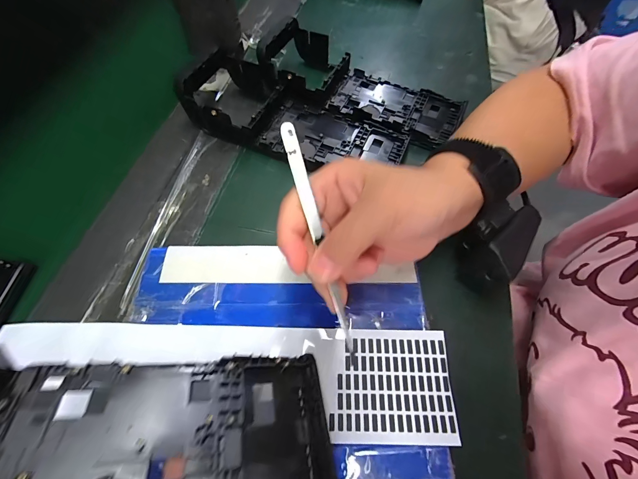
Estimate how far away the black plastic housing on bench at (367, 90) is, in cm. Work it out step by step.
Edges: (262, 39), (453, 132)
Real size ≈ 22.3 cm
Apparent size = √((453 - 262)² + (132 - 39)²) = 212 px
Focal length ≈ 300 px
Depth = focal length · real size / apparent size = 300 · 22.3 / 212 = 31.6 cm
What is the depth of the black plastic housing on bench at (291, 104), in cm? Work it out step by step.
Edges: (201, 129), (404, 134)
Real size ≈ 19.5 cm
Apparent size = √((404 - 201)² + (134 - 129)²) = 203 px
Depth = focal length · real size / apparent size = 300 · 19.5 / 203 = 28.8 cm
